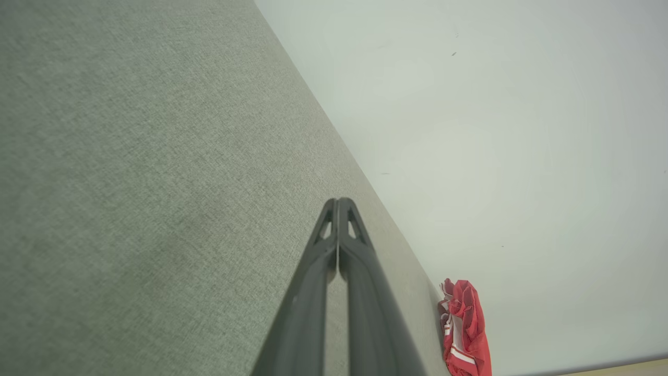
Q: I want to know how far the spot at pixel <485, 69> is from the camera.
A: 52.5 cm.
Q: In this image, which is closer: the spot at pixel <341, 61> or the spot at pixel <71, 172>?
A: The spot at pixel <71, 172>.
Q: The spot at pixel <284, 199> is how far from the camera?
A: 25.4 cm.
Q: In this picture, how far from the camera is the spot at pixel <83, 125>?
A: 13.1 cm.
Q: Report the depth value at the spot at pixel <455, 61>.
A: 52.3 cm.
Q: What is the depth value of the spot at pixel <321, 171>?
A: 35.6 cm.
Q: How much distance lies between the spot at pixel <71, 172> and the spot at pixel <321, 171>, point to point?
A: 26.3 cm.
